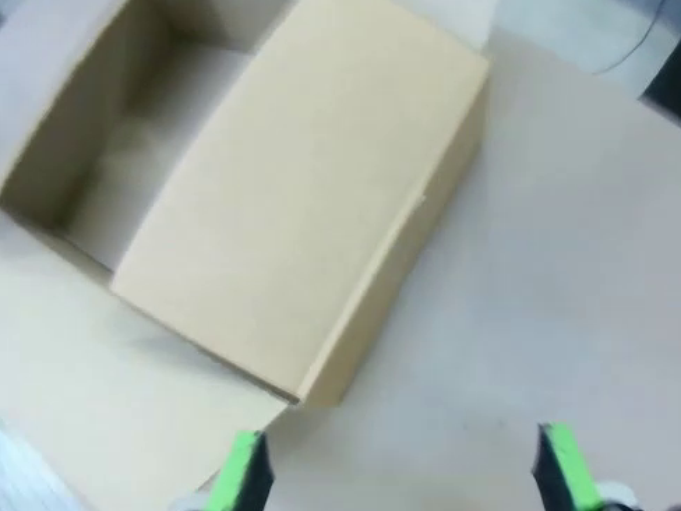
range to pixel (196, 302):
26 cm
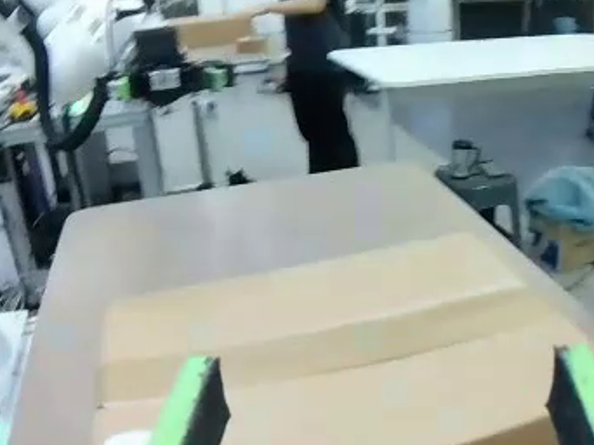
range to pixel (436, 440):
35 cm
